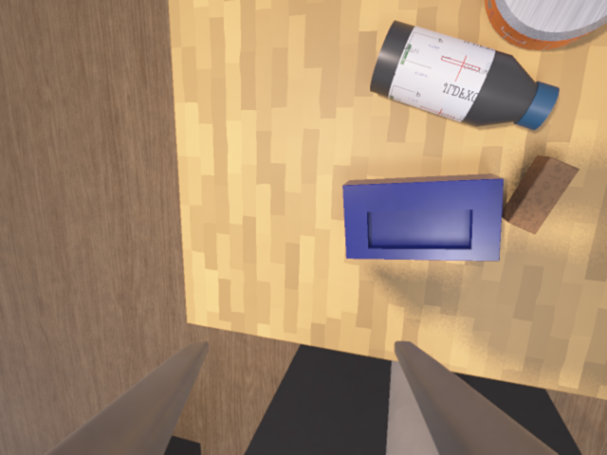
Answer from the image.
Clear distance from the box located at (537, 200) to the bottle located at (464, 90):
22 mm
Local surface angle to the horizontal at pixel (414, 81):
28 degrees
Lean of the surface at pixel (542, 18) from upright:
90 degrees
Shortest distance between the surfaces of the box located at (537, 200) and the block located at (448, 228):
7 mm
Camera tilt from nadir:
21 degrees
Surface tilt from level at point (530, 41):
88 degrees
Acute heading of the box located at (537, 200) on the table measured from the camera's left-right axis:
67 degrees
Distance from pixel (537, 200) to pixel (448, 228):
63 mm
